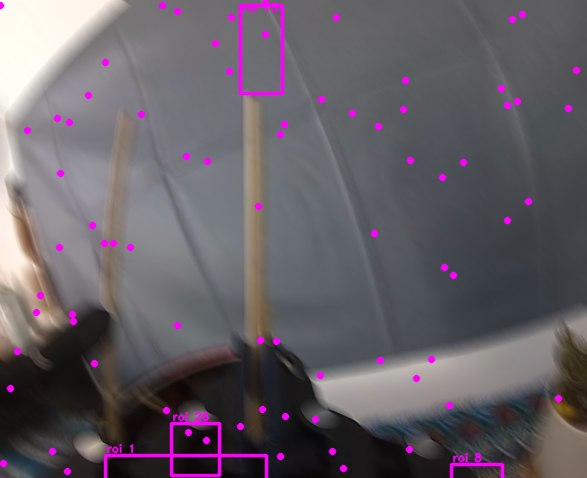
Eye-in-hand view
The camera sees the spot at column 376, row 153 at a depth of 337 mm.
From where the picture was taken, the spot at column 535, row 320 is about 317 mm away.
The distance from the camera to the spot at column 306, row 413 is 79 mm.
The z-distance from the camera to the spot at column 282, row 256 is 392 mm.
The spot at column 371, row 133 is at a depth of 334 mm.
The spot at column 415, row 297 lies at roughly 356 mm from the camera.
